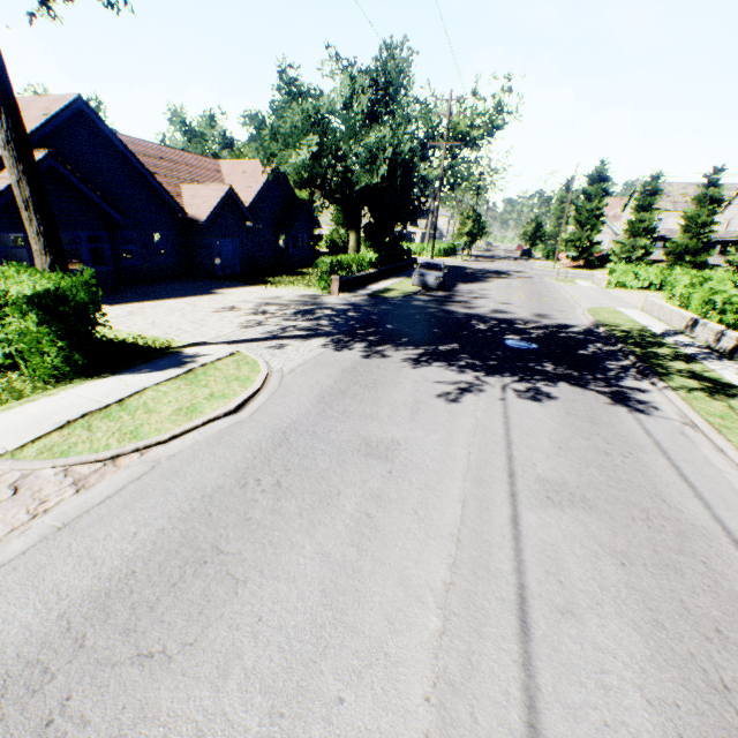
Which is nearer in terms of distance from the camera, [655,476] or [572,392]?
[655,476]

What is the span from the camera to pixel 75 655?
3.05 meters

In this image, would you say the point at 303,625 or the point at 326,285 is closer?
the point at 303,625

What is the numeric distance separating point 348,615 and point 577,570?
2.61 meters

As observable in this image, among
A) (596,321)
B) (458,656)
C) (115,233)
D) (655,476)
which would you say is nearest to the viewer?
(458,656)

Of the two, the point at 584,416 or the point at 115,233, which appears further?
the point at 115,233

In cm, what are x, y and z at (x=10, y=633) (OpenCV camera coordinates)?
(-307, 227, 317)

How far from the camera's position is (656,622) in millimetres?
3615

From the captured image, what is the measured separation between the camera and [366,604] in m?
3.61

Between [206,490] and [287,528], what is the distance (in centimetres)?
135

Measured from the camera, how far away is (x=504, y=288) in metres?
25.9

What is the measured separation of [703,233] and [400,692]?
56694 millimetres

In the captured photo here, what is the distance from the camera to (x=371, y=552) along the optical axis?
4191 mm

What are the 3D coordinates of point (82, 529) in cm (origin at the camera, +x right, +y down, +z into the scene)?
(-330, 185, 425)

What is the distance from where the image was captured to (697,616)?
12.1ft

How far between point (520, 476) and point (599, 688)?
2.87 metres

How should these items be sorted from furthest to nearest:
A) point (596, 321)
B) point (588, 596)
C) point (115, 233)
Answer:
point (115, 233) > point (596, 321) > point (588, 596)

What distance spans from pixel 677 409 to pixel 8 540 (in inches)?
468

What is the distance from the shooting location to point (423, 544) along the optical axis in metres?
4.35

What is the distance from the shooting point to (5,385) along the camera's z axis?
24.6 ft

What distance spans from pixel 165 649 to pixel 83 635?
749mm

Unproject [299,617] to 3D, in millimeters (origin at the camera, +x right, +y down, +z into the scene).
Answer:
(-654, 2328, 3457)

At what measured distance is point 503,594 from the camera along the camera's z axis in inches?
150
